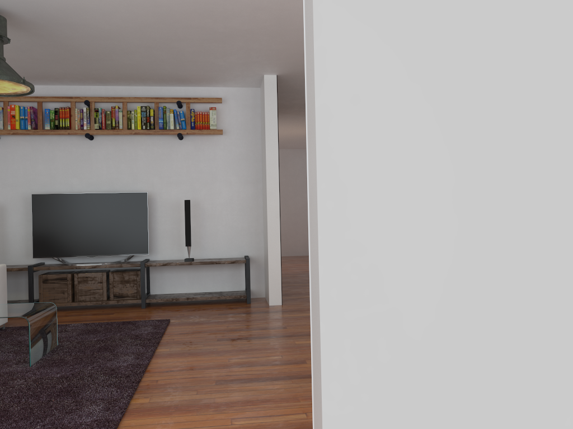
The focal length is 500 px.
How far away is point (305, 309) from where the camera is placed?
5.11m

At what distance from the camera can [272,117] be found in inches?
212

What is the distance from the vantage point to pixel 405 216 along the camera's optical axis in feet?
3.15

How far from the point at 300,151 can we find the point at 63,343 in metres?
8.40

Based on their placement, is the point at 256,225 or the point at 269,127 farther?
the point at 256,225

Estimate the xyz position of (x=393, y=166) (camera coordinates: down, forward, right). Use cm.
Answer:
(-9, 96, 21)

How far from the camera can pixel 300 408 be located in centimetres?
252

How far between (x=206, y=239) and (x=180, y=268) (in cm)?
45

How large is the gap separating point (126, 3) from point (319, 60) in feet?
10.1

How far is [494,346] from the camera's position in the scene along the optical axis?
984mm

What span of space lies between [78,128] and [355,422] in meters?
5.33

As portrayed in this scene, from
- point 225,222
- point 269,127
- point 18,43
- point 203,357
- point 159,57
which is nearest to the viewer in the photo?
point 203,357

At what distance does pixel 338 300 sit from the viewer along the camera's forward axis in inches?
37.2

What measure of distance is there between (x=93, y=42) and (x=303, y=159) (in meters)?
7.65

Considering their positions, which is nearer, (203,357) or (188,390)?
(188,390)

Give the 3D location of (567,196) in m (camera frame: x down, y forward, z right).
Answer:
(-0.04, 1.00, 0.57)

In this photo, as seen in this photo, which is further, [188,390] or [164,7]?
[164,7]

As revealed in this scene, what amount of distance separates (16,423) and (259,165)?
3995 mm

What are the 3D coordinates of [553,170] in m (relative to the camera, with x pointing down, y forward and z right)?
(-0.09, 1.00, 0.54)

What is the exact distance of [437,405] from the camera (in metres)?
0.97

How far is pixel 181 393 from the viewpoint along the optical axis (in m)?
2.78

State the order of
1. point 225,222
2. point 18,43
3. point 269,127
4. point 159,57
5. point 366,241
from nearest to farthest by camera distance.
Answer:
point 366,241 < point 18,43 < point 159,57 < point 269,127 < point 225,222

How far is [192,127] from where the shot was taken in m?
5.65
